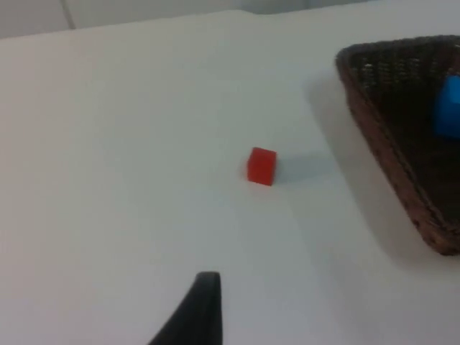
Q: The red block at x=262, y=159 and the basket at x=392, y=79: which one is nearer to the camera?
A: The red block.
Q: Jaw opening for the red block at x=262, y=159? I need it in meters.
A: 0.031 m.
